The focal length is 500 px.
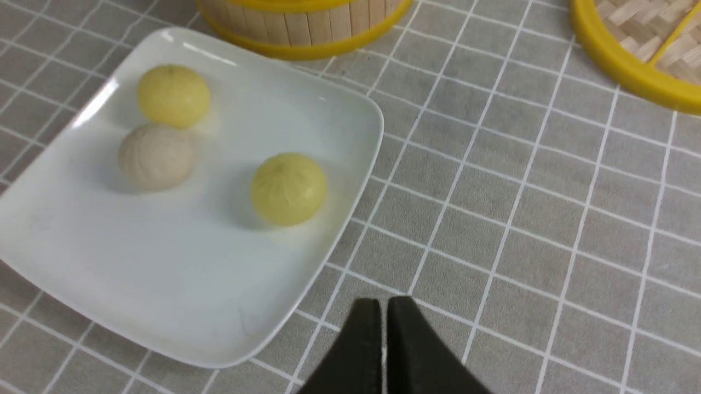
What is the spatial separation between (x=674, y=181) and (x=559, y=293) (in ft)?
0.454

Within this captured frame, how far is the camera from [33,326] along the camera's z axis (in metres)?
0.355

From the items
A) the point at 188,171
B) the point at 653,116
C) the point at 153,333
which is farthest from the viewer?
the point at 653,116

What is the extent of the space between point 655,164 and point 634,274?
101mm

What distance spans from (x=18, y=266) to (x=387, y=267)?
0.266 m

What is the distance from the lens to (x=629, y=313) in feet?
1.122

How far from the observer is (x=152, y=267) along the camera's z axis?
367 millimetres

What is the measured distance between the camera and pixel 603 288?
1.151ft

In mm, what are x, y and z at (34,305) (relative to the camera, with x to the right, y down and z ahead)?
(-237, 72, 362)

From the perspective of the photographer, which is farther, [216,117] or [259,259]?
[216,117]

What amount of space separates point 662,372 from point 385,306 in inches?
7.26

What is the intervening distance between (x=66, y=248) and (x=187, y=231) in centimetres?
9.0

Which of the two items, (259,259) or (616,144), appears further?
(616,144)

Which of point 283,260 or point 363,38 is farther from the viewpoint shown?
point 363,38

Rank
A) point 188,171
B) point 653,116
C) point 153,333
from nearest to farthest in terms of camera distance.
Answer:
point 153,333 < point 188,171 < point 653,116

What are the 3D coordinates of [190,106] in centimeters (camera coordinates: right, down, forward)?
(-13.6, -7.9, 39.6)

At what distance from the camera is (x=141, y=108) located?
0.398 meters

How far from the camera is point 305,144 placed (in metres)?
0.410

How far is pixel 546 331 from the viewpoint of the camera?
33.8cm

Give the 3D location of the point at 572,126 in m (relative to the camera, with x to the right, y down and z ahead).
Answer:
(0.178, -0.067, 0.419)

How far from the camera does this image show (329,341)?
340 millimetres

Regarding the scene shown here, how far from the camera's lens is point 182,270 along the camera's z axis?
0.365 metres

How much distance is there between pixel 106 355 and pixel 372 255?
197 mm
